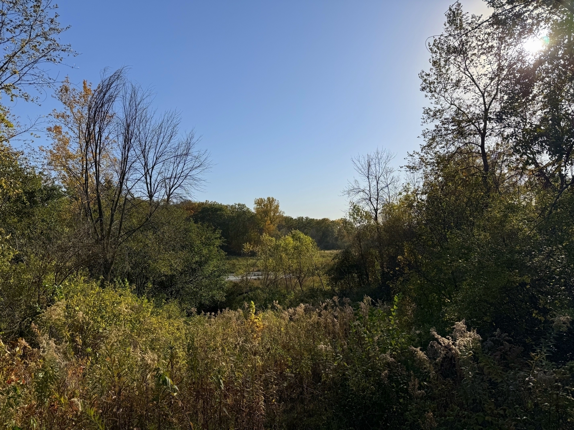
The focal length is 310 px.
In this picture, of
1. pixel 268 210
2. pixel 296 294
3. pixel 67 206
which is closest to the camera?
pixel 67 206

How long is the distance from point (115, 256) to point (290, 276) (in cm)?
1390

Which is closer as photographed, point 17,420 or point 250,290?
point 17,420

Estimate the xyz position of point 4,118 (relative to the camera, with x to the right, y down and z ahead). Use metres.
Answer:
(-5.83, -2.00, 6.46)

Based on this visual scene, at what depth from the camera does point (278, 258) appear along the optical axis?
2200cm

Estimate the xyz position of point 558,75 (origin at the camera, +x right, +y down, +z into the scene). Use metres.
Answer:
(4.55, -2.35, 5.26)

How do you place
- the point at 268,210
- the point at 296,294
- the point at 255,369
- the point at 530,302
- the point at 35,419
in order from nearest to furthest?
the point at 35,419, the point at 255,369, the point at 530,302, the point at 296,294, the point at 268,210

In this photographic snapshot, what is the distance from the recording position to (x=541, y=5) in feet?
16.2

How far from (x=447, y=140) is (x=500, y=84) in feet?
8.32

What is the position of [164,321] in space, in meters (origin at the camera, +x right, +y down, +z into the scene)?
(-2.56, 2.23, 6.54)

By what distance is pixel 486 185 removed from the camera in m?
9.75

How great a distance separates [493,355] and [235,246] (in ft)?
124

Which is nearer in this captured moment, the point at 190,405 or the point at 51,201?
the point at 190,405

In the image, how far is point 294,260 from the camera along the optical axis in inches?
870

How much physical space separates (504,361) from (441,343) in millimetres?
637

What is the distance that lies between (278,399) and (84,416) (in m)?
2.32

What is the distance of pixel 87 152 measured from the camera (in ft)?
30.3

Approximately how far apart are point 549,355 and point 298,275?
19.4 meters

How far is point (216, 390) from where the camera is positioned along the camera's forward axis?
9.77 feet

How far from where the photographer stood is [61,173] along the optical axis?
15062 millimetres

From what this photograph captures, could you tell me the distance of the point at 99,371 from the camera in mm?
2844

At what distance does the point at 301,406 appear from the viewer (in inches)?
151
